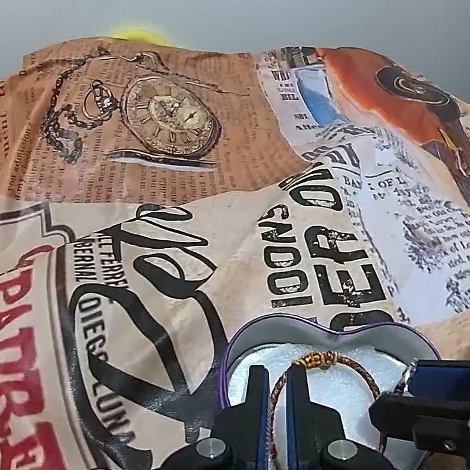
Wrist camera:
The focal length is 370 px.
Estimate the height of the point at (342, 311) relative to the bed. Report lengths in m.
0.000 m
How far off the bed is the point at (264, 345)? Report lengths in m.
0.015 m
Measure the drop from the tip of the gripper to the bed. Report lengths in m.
0.039 m
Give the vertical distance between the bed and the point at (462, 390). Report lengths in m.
0.050 m
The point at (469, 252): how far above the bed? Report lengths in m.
0.018 m
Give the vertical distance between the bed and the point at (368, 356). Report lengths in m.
0.018 m
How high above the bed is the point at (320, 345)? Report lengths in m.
0.016 m
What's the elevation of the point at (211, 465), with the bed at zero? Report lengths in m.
0.076 m
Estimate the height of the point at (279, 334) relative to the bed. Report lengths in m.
0.018 m
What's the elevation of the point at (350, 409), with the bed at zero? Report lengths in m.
0.019 m
